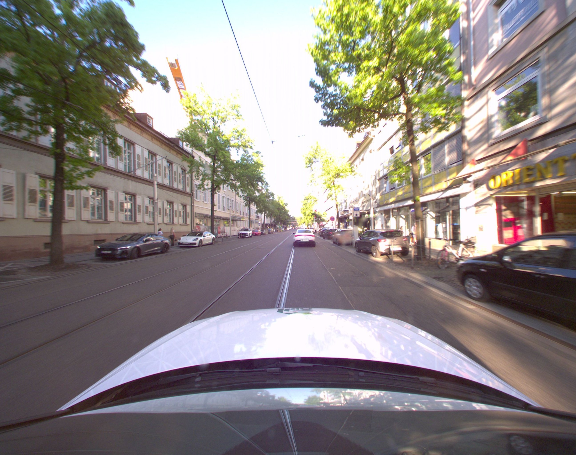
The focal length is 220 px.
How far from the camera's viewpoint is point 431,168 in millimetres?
13834

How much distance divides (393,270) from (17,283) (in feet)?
41.4

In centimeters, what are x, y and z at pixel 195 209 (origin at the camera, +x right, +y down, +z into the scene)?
(-1350, -231, 3023)

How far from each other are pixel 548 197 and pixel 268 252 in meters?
13.9

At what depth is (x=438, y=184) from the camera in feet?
43.5

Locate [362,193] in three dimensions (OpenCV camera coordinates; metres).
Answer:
(9.45, -4.37, 28.88)

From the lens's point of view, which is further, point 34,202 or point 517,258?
point 34,202

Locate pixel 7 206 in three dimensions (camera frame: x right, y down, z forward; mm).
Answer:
(-14028, -935, 10636)

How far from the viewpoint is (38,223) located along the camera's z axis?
1186 cm

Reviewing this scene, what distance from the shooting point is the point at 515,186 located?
858 centimetres

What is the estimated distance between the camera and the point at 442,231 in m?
14.3

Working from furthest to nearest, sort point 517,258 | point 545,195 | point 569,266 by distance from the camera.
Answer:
point 545,195, point 517,258, point 569,266

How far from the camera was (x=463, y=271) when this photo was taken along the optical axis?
498 centimetres

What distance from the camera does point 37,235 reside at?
1186 cm

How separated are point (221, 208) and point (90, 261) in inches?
1168

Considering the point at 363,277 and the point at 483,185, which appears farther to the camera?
the point at 483,185

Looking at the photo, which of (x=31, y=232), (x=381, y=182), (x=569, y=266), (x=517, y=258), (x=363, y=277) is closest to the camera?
(x=569, y=266)

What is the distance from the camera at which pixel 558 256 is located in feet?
10.4

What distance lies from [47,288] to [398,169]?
41.0 feet

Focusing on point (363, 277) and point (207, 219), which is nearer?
point (363, 277)

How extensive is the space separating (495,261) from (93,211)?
70.5 ft

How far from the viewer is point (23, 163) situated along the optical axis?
11.3 meters

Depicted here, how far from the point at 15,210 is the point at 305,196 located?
237ft
